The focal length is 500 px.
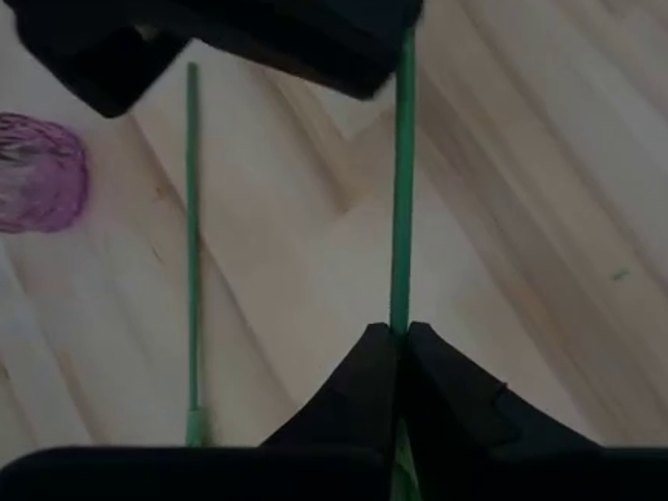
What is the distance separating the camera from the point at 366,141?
227mm

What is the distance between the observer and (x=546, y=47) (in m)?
0.193

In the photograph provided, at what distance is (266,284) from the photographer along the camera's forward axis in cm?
25.0

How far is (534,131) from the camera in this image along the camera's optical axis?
0.195 meters

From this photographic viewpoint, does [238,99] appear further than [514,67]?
Yes

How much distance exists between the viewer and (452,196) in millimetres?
210

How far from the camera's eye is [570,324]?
0.190 metres

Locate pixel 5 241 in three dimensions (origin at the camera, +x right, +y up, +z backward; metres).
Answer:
(-0.217, 0.006, -0.337)

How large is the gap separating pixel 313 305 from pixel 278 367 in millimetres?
37

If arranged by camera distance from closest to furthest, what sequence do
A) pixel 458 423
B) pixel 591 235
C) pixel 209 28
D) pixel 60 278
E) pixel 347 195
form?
pixel 458 423 < pixel 209 28 < pixel 591 235 < pixel 347 195 < pixel 60 278

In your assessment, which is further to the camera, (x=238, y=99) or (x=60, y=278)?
(x=60, y=278)

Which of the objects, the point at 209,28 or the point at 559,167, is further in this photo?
the point at 559,167

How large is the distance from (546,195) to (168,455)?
0.188 m

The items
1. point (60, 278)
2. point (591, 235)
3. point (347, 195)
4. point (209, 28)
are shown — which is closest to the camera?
point (209, 28)

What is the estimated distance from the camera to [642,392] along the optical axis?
0.588 ft

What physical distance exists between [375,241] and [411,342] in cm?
13.4

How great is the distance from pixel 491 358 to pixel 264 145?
5.74 inches

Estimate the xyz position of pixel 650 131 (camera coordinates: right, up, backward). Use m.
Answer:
(0.116, 0.044, -0.178)

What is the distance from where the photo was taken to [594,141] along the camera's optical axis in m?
0.186

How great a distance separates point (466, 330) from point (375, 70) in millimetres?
151

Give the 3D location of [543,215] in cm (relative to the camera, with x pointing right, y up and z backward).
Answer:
(8.3, 1.4, -19.4)

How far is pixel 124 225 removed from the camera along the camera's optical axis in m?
0.291

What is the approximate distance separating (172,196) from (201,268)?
0.144ft
